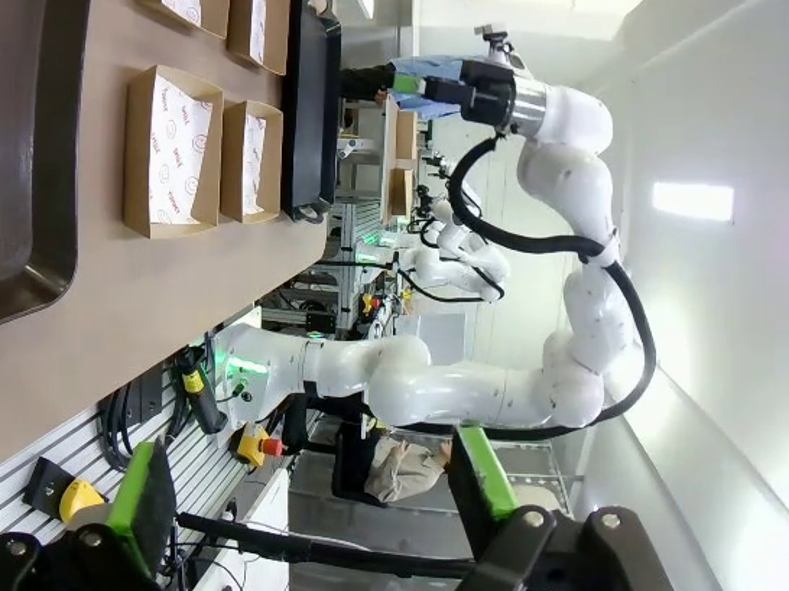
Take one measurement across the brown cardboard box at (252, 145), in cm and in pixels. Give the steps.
True size ≈ 15.7 cm
Endpoints: (249, 223), (254, 102)
Apparent size = sqrt((254 - 249)^2 + (223 - 102)^2) = 121 px
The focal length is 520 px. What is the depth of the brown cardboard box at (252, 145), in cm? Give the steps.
Distance = focal length * true size / apparent size = 520 * 15.7 / 121 = 67.5 cm
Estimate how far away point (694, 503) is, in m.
2.150
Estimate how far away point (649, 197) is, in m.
3.382
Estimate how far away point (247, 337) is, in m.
1.023
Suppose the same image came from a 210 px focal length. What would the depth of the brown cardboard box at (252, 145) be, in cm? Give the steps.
Distance = focal length * true size / apparent size = 210 * 15.7 / 121 = 27.2 cm
